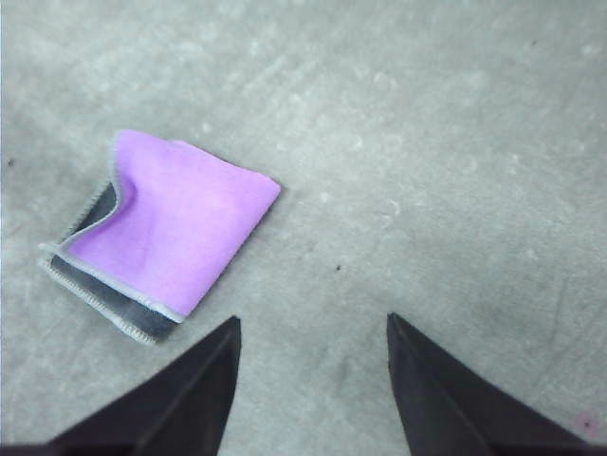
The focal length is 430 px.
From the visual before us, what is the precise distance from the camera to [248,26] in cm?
41.2

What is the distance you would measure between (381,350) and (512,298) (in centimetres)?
8.4

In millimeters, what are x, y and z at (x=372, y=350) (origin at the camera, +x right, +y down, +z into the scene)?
(36, 74, 258)

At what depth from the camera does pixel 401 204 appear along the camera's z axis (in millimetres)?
299

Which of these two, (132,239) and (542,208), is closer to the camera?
(542,208)

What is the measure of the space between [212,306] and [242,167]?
0.367ft

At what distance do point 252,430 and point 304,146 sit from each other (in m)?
0.203

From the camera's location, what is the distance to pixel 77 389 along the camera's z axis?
11.00 inches

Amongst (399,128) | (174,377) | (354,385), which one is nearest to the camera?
(174,377)

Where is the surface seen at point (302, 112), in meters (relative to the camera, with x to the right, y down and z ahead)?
(-0.008, -0.094, 0.352)

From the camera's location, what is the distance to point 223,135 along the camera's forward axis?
1.169ft

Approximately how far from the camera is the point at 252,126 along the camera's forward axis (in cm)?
35.5

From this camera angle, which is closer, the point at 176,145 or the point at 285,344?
the point at 285,344

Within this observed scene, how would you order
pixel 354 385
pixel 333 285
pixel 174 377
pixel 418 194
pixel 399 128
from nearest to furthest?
pixel 174 377 < pixel 354 385 < pixel 333 285 < pixel 418 194 < pixel 399 128

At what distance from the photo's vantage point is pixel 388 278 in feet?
0.906

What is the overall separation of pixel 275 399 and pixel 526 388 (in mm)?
141

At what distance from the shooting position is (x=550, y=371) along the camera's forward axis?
0.238 metres

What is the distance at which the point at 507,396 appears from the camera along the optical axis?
0.081 meters

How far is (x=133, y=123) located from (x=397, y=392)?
35.0 centimetres

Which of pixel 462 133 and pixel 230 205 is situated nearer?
pixel 230 205

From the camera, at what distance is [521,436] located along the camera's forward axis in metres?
0.068

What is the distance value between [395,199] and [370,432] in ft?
0.489

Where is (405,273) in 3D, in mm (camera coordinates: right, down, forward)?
(60, 30, 276)
